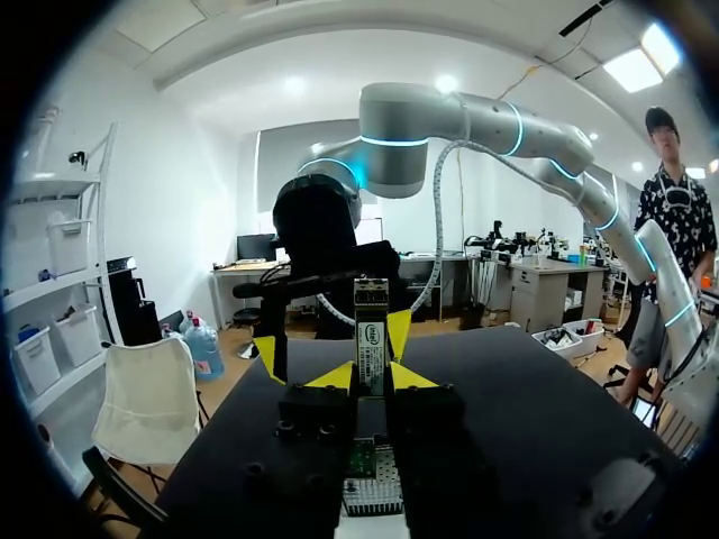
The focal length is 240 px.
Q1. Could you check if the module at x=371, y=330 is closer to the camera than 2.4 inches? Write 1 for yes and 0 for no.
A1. 0

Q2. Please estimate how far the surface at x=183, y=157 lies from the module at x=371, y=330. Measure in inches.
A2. Close to 107.1 inches.

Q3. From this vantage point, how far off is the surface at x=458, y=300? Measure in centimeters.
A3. Around 281.8 centimeters.

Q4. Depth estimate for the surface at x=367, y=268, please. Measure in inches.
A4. Roughly 8.5 inches from the viewpoint.

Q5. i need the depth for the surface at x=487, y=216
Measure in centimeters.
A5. 277.8 centimeters from the camera.

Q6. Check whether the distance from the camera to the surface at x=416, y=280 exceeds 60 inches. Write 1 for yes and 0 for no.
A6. 1

